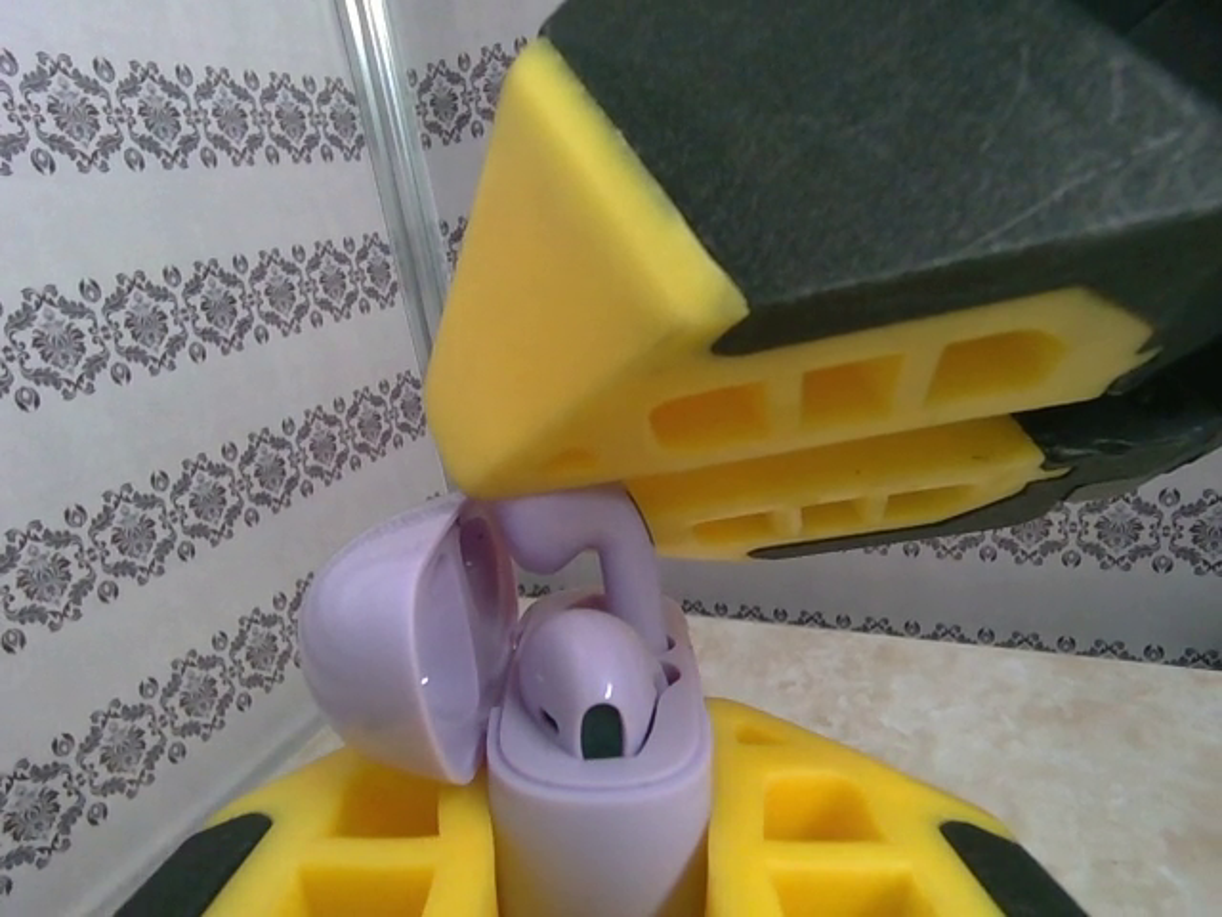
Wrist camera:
Q: How far from the camera would you say the earbud seen at x=592, y=682 is in cm? Leave out the unit.
A: 6.2
Q: Tell me the width of the earbud seen at x=592, y=682 in the real world. [cm] Leave out the unit.
A: 1.3
